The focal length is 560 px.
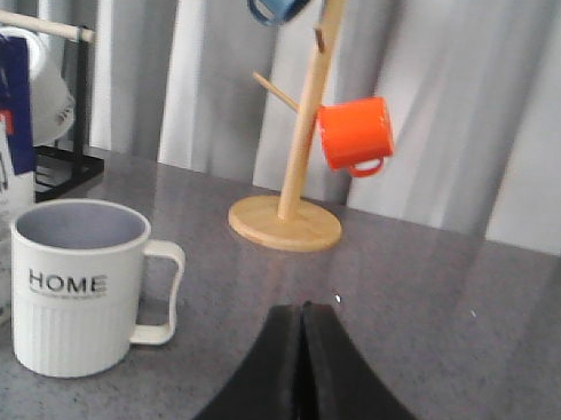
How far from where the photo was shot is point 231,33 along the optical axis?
2.373 ft

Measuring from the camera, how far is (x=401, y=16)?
2.165 feet

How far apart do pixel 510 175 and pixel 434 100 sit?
136 millimetres

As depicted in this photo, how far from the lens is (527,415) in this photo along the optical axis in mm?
413

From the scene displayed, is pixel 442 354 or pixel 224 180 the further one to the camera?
pixel 224 180

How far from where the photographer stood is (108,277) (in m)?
0.36

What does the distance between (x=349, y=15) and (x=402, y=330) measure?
0.38 meters

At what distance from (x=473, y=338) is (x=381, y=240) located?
0.19 meters

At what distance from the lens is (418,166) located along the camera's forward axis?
698mm

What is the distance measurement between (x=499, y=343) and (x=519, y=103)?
12.46 inches

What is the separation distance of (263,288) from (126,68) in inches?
15.88

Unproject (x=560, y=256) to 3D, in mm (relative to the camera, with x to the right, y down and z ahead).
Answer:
(354, 59, 707)

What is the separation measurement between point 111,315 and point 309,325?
298mm

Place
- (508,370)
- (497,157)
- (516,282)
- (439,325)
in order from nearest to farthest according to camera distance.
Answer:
1. (508,370)
2. (439,325)
3. (516,282)
4. (497,157)

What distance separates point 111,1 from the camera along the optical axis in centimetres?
70.8

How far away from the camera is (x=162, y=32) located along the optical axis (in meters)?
0.75

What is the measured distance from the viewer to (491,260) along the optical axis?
0.66m

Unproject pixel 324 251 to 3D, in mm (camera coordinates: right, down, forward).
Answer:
(48, 45, 612)

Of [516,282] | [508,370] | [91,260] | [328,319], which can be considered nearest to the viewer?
[328,319]

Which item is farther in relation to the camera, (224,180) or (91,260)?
(224,180)

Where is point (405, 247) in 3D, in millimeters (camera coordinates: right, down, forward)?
(146, 44, 653)

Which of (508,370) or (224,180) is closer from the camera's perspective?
(508,370)

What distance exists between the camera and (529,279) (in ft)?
2.06
